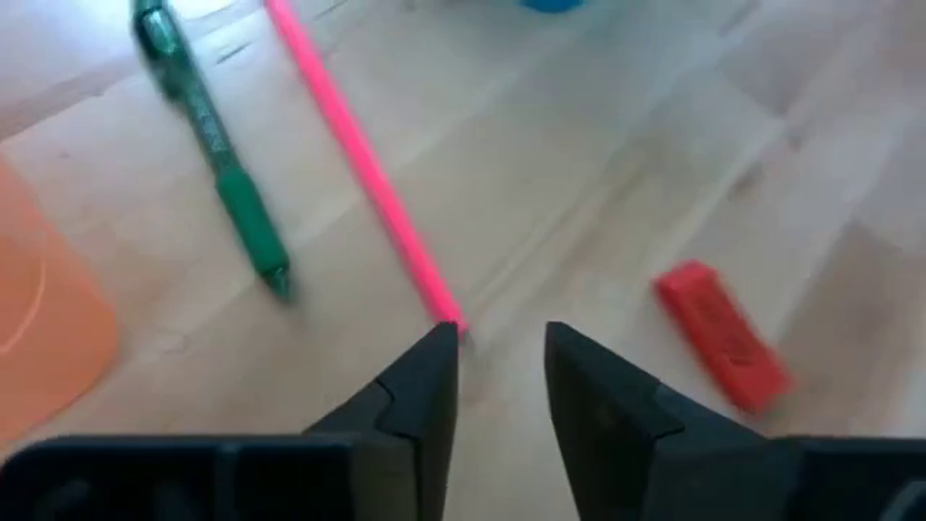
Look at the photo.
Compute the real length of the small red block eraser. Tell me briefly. around 2.2 in
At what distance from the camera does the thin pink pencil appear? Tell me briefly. The depth is 6.4 in.
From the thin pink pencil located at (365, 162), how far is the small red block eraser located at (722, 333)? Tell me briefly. roughly 5.4 in
